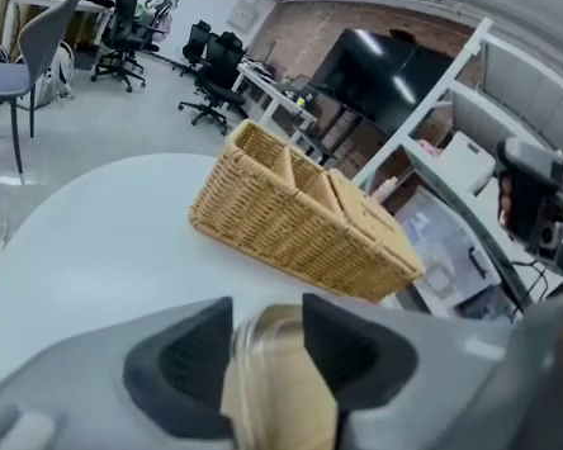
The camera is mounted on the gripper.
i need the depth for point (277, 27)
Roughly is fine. about 8 ft
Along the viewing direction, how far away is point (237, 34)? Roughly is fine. about 9 ft
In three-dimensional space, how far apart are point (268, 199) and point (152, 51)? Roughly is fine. about 8 ft
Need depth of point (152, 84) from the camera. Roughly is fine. about 5 ft
